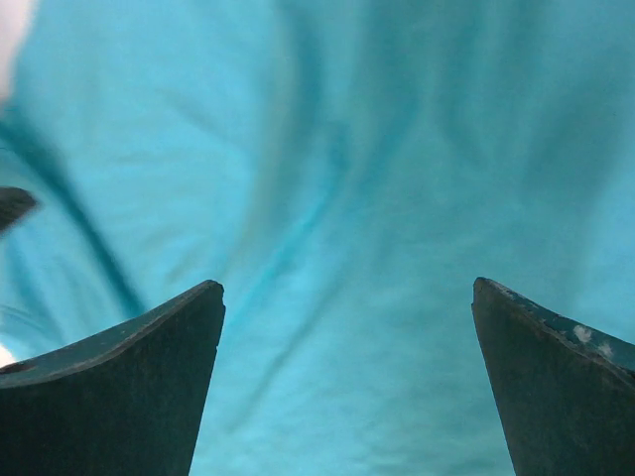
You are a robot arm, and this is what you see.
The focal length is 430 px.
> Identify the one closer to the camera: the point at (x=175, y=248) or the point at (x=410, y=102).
point at (x=410, y=102)
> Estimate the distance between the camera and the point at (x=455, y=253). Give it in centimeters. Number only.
18.3
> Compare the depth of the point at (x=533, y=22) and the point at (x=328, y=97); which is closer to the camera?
point at (x=533, y=22)
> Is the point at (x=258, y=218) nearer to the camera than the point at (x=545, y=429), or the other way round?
point at (x=545, y=429)
